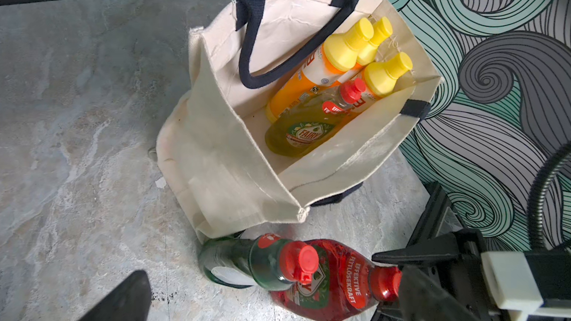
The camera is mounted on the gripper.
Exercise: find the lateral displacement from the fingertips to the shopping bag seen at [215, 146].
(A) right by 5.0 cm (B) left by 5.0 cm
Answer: (B) left by 5.0 cm
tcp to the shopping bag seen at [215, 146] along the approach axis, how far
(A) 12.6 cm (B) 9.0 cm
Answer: (A) 12.6 cm
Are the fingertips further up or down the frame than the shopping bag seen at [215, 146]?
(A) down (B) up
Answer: (A) down
